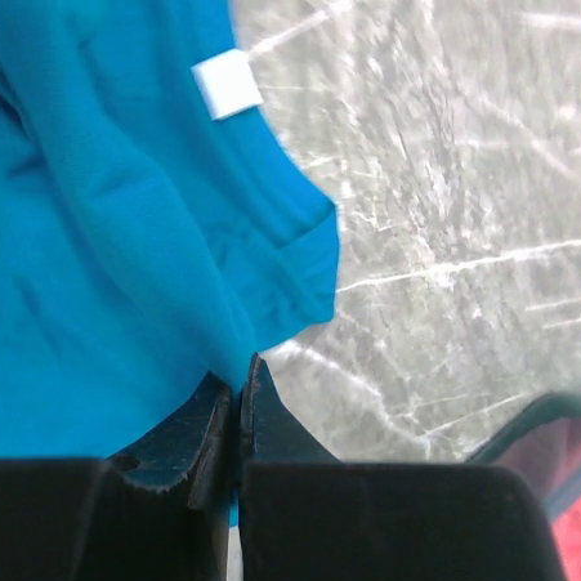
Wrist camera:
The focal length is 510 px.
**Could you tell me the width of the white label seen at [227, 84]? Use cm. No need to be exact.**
About 3 centimetres, judging by the image.

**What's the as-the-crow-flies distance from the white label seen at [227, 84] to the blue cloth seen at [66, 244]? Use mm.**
I get 107 millimetres.

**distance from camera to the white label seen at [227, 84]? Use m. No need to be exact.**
About 0.24 metres.

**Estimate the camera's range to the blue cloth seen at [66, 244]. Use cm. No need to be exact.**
Looks like 23 centimetres.

